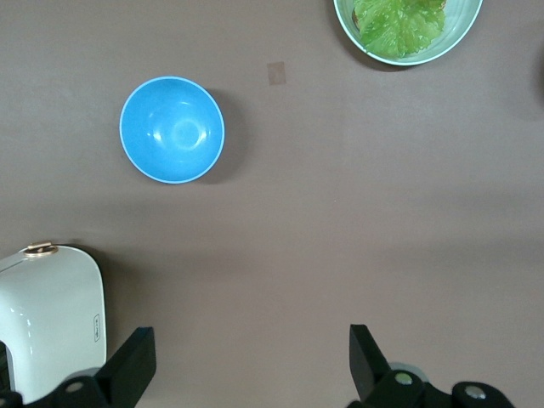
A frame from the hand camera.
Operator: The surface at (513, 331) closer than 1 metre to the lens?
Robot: Yes.
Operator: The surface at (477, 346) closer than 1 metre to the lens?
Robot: Yes.
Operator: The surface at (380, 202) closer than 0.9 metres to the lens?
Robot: Yes.
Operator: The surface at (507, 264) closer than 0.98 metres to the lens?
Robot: Yes.
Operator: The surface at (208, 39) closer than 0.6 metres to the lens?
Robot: Yes.
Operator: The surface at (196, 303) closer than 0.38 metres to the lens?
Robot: No.
